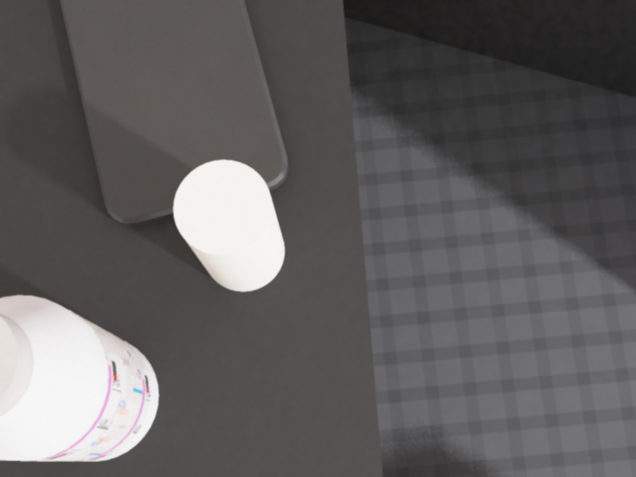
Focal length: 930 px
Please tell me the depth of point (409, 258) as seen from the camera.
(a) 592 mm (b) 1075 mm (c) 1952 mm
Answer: (a)
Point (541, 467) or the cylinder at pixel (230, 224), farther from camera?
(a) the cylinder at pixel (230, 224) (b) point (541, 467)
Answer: (b)
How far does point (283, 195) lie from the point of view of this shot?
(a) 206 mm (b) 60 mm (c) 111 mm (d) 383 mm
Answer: (d)
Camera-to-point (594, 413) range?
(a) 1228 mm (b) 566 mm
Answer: (b)
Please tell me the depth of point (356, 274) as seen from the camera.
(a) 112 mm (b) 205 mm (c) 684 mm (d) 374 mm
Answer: (d)
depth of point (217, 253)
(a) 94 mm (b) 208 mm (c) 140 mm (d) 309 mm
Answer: (d)
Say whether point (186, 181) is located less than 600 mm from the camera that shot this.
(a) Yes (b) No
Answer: (a)
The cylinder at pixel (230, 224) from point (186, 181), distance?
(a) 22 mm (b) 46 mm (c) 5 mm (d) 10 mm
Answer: (a)
